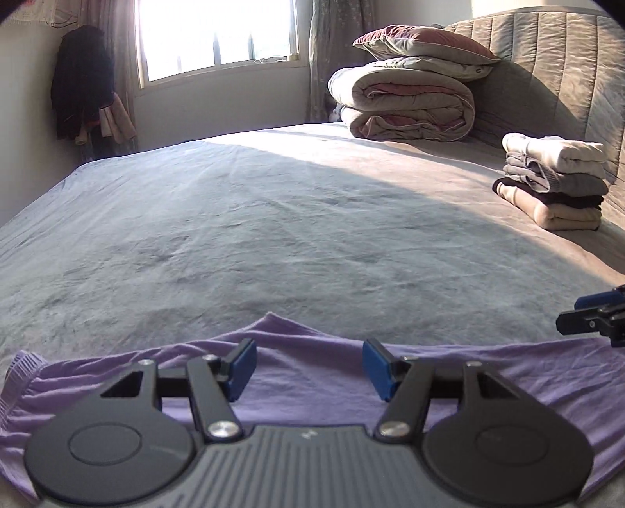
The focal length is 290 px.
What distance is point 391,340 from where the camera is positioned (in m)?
0.214

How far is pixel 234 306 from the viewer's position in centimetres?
25.6

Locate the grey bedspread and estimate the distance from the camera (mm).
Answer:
[274, 219], 401 mm

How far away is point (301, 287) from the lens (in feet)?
0.895

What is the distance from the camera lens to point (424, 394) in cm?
7.2

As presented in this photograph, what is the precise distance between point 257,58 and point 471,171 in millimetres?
2280

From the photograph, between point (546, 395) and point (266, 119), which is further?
point (266, 119)

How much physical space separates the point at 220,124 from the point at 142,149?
719 mm

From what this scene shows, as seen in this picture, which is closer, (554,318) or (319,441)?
(319,441)

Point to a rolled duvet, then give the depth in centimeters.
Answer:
(406, 106), 85.7 centimeters

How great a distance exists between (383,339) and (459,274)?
12.7 centimetres

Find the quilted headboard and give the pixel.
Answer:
(555, 78)

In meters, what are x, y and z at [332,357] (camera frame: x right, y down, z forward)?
(0.017, 0.057, 0.196)

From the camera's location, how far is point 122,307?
0.844ft

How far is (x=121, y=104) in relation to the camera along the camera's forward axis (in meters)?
1.681

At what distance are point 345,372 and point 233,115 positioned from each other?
243.3 cm

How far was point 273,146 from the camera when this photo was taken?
2.882 ft

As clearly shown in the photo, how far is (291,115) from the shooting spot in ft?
7.101

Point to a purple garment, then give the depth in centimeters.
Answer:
[313, 375], 18.7 centimeters

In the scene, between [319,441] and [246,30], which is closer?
[319,441]

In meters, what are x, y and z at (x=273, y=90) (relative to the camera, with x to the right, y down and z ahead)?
(-0.287, -1.506, 2.037)
